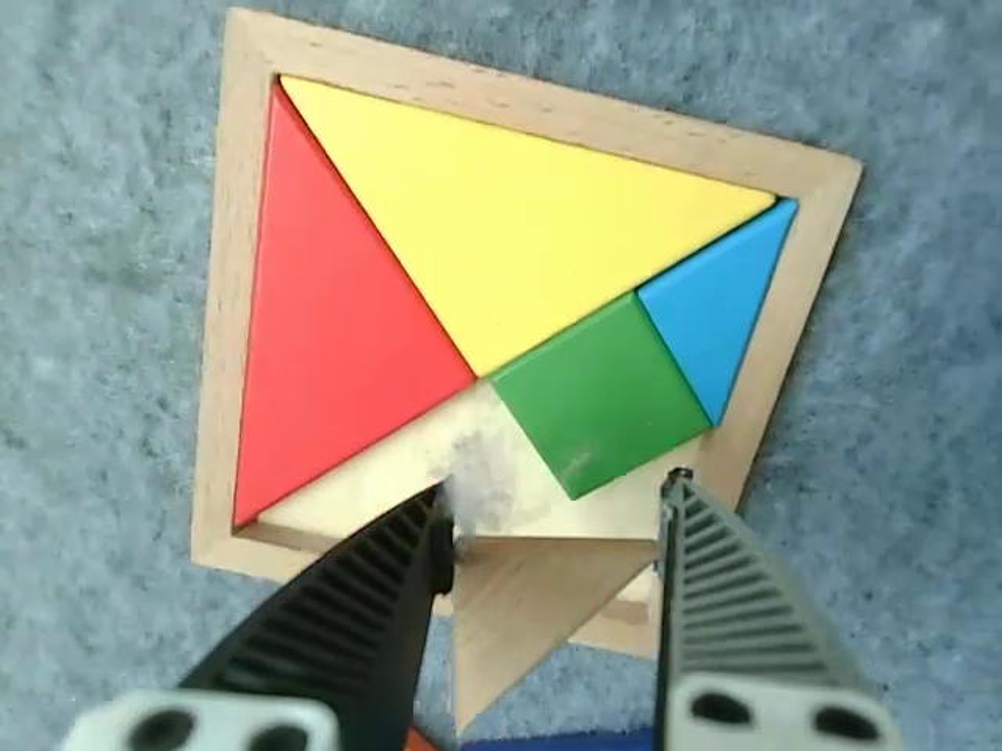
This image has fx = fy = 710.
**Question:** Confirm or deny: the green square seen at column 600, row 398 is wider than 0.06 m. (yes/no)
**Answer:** no

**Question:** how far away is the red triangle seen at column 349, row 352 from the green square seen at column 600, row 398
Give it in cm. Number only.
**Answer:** 5.4

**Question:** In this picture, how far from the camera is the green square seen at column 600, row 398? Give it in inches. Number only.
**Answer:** 5.9

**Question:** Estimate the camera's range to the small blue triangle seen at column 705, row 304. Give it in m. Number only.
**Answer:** 0.142

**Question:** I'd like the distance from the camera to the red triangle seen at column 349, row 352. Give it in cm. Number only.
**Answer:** 14.8

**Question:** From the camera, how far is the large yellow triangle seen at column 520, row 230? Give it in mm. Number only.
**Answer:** 137

